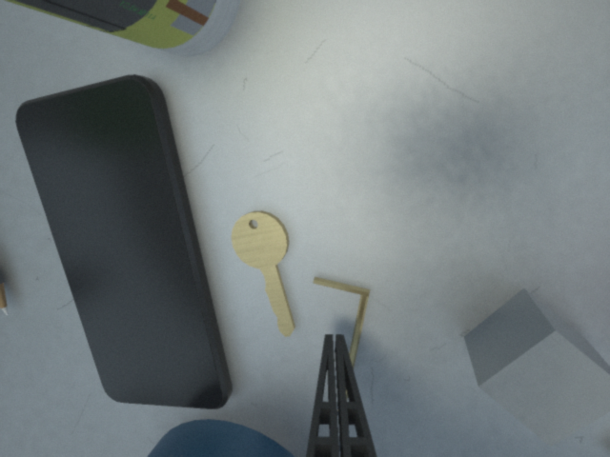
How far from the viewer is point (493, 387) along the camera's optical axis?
0.109 meters

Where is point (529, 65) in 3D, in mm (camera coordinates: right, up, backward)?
(69, 50, -109)

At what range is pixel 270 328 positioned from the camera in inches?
6.26

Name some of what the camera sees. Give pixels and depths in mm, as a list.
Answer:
- hex key [359, 314]: 142 mm
- phone [128, 240]: 156 mm

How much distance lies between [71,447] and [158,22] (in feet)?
0.822

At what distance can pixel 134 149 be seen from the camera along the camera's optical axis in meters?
0.143

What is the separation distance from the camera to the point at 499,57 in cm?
11.0

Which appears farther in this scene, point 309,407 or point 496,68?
point 309,407

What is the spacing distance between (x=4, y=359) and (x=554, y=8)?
31.3 cm

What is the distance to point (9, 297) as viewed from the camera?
19.9 cm

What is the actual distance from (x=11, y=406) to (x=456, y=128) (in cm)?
29.8

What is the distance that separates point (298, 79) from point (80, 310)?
0.151m

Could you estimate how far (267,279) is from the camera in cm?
14.9

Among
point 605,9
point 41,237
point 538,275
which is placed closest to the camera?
point 605,9

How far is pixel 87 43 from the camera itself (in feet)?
0.475

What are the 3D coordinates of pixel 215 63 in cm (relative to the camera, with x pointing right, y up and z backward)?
(-3.3, 6.2, -13.3)

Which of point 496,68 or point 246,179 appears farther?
point 246,179

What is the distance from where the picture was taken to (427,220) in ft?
0.422
